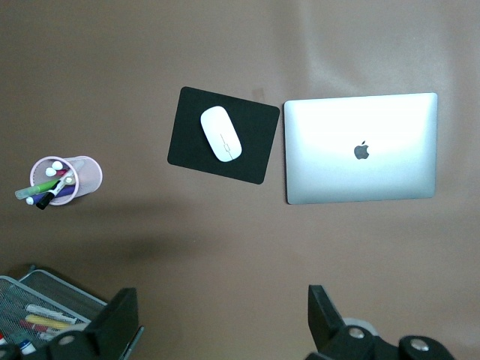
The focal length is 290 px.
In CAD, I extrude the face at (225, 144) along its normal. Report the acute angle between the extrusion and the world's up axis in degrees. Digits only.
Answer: 8
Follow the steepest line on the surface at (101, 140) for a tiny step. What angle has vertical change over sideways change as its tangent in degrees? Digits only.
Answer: 0
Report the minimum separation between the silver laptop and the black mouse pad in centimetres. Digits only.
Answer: 1
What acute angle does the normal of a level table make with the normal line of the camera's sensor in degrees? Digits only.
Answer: 7
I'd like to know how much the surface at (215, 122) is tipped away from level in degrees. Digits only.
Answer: 14
